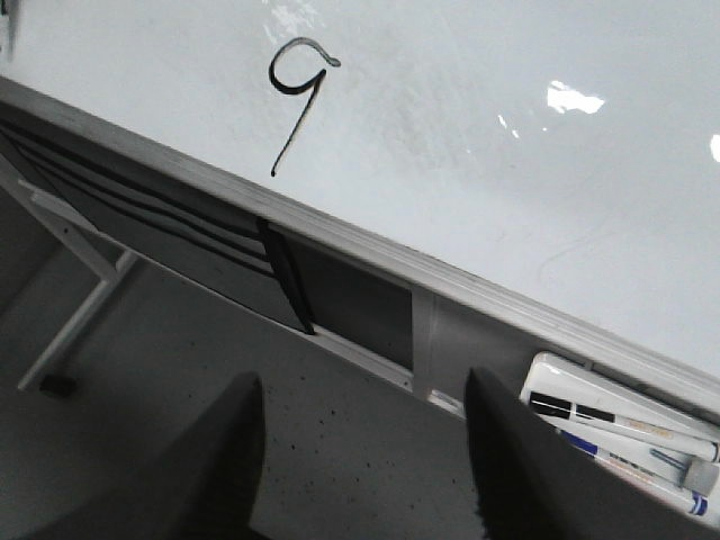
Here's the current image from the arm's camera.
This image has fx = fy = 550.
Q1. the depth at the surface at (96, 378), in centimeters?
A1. about 123.6 cm

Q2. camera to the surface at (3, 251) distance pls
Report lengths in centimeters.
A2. about 127.5 cm

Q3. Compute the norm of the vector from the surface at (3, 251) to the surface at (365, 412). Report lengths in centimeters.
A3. about 90.3 cm

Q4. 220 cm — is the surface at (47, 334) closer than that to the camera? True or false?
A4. true

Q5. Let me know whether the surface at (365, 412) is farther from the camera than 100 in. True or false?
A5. false

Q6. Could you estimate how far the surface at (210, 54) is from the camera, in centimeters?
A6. about 35.7 cm

